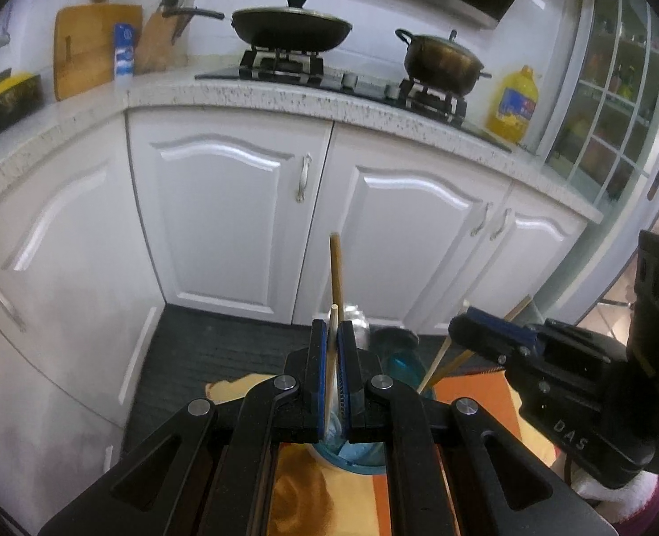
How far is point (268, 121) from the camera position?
1.482ft

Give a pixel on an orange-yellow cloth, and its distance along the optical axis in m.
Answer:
(316, 499), 0.219 m

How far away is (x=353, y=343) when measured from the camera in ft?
0.33

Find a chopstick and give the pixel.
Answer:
(332, 329)

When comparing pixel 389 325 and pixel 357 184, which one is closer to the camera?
pixel 357 184

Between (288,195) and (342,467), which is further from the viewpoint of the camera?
(288,195)

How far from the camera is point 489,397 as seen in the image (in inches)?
13.53

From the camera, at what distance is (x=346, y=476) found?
24.4 cm

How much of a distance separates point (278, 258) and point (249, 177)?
0.768 feet

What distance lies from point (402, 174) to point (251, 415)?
0.56m

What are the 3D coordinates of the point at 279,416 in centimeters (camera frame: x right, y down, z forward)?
(-1.5, 4.3, 7.1)

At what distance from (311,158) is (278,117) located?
0.345ft

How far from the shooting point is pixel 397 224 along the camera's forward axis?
2.059 ft

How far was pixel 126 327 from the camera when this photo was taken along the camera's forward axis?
573 mm

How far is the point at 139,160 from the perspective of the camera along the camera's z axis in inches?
18.80

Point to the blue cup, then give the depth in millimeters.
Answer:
(398,367), 237 millimeters

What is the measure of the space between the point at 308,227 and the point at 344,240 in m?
0.10

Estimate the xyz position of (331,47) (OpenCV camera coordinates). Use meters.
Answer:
(0.006, -0.588, 0.563)

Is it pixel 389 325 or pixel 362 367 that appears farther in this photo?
pixel 389 325

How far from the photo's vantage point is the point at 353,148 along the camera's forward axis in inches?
19.62
